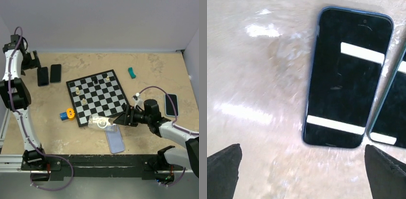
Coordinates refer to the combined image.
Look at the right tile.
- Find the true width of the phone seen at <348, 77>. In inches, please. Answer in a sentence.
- The true width of the phone seen at <348, 77> is 2.8 in.
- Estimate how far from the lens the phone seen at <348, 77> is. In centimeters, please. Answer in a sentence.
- Seen from the camera, the phone seen at <348, 77> lies at a depth of 21.1 cm.
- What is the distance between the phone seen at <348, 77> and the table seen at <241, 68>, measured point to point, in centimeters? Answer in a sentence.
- The estimated distance from the table seen at <241, 68> to the phone seen at <348, 77> is 10.7 cm.
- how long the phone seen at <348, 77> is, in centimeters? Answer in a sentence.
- The maximum extent of the phone seen at <348, 77> is roughly 14.6 cm.
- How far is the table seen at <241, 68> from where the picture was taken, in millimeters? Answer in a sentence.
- From the lens, the table seen at <241, 68> is about 205 mm away.
